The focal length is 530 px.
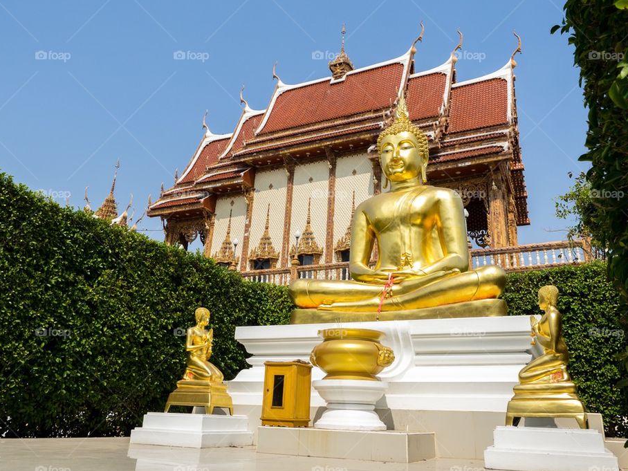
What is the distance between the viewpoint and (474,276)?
204 inches

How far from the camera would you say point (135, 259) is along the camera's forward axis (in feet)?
21.2

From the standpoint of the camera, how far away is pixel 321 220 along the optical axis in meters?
16.0

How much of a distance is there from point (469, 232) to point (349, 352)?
17202 mm

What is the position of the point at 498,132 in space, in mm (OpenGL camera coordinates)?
(4973, 2781, -14235)

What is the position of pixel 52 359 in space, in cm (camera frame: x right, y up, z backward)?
(-259, -123, -524)

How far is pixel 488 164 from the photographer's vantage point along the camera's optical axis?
1408 centimetres

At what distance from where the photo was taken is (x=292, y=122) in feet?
58.2

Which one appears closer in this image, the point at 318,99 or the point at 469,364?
the point at 469,364

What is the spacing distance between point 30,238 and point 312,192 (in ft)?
37.7

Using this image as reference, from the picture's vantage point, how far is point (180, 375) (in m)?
6.57

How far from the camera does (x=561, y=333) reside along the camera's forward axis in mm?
3693

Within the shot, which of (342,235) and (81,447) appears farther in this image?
(342,235)

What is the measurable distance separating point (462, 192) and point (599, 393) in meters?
8.82

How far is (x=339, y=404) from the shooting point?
12.5ft

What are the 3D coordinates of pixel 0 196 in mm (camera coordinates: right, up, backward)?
(-3066, 386, -5177)

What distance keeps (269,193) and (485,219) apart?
8.04 m

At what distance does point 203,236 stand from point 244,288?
12585 mm

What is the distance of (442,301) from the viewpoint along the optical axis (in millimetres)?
5271

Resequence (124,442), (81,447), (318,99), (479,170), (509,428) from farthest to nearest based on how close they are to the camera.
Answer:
(318,99) → (479,170) → (124,442) → (81,447) → (509,428)

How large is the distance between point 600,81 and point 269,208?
1550 cm

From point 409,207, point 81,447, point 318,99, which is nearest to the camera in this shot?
point 81,447
